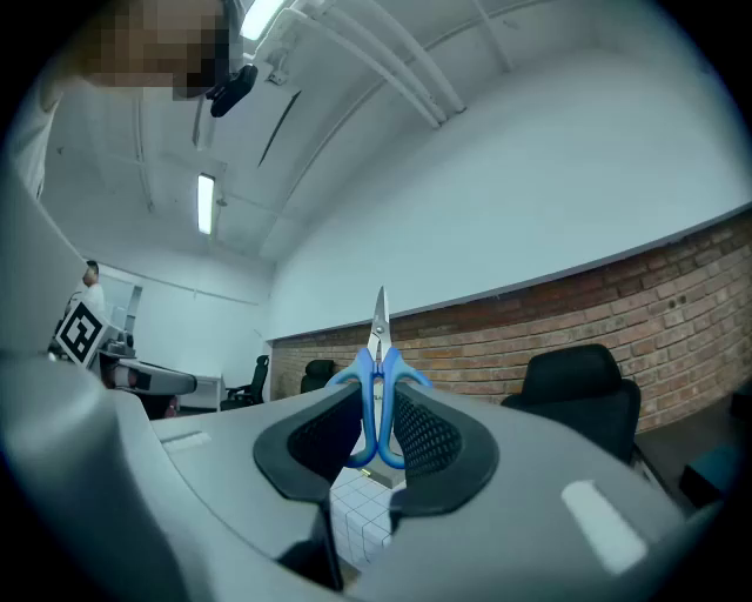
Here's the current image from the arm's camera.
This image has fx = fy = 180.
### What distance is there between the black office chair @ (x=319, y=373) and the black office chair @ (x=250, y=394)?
A string stretched from the black office chair @ (x=319, y=373) to the black office chair @ (x=250, y=394) would measure 1.617m.

